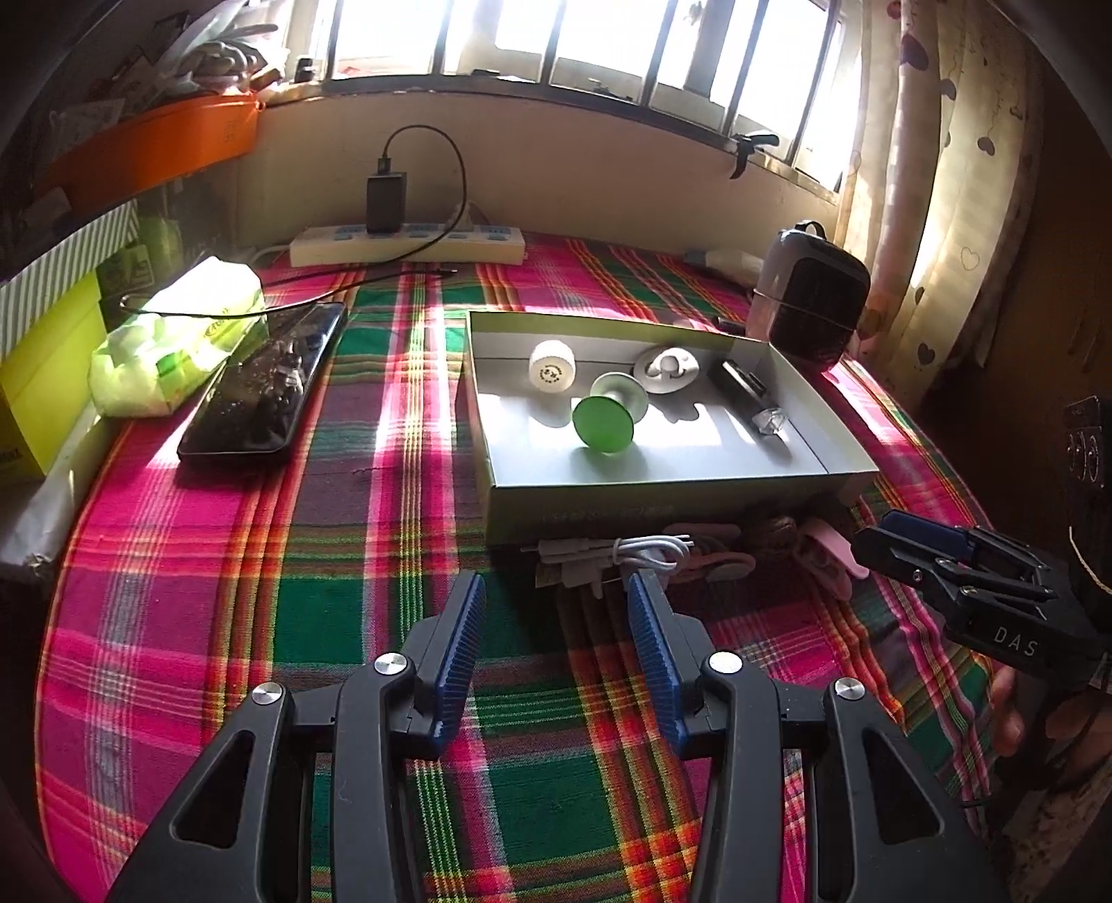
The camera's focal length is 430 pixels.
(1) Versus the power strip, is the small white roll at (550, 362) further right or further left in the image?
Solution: right
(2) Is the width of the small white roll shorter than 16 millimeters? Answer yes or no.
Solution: no
